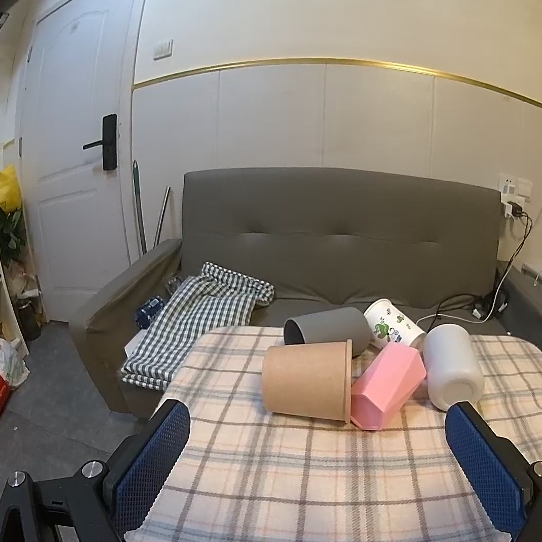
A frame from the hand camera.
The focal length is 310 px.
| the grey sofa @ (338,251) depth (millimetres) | 1026 |
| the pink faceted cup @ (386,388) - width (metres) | 0.056 |
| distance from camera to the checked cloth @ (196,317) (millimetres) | 819 |
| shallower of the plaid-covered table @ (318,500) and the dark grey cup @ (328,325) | plaid-covered table |
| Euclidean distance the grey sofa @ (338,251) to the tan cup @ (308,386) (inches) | 31.0 |
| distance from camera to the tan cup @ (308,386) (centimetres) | 29.4 |
